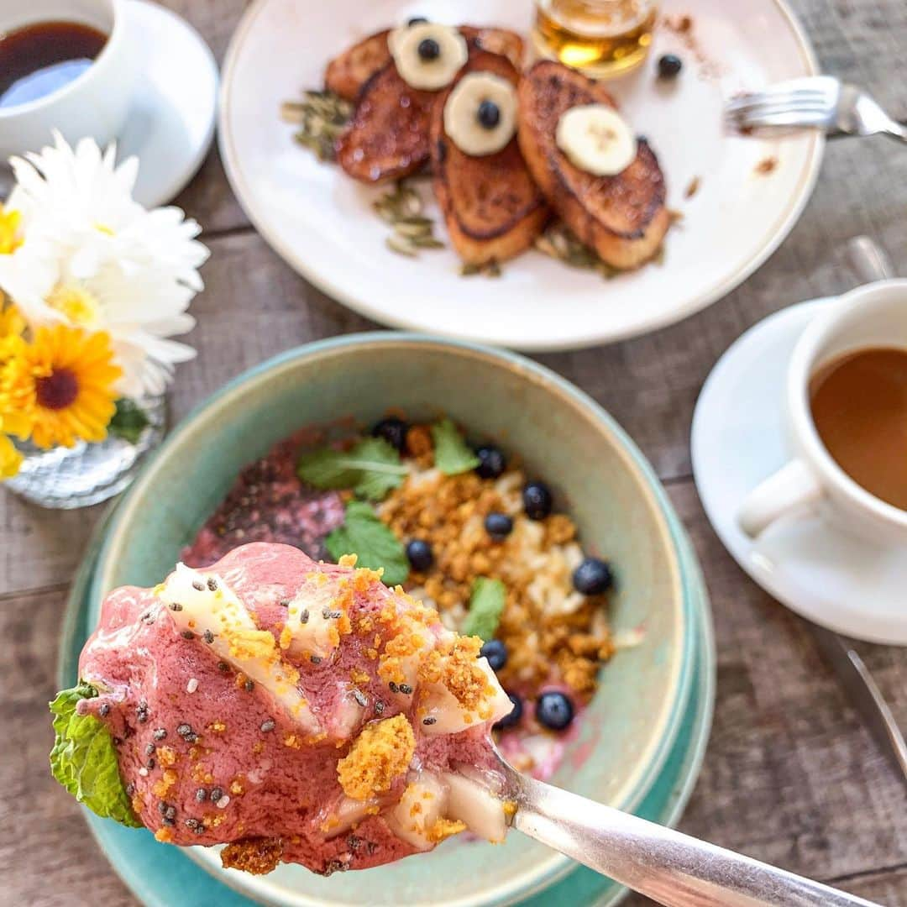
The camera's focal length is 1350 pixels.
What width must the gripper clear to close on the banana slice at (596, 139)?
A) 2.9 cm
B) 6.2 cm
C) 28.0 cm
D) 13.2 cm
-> A) 2.9 cm
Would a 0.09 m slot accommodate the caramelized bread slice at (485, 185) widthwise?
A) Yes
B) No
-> A) Yes
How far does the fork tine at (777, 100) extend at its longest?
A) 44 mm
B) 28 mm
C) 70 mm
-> A) 44 mm
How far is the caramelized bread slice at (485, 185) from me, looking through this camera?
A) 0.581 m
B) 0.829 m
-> A) 0.581 m
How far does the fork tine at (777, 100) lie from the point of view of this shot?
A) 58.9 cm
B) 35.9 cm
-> A) 58.9 cm
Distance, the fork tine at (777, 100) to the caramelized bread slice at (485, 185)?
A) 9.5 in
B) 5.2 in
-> B) 5.2 in
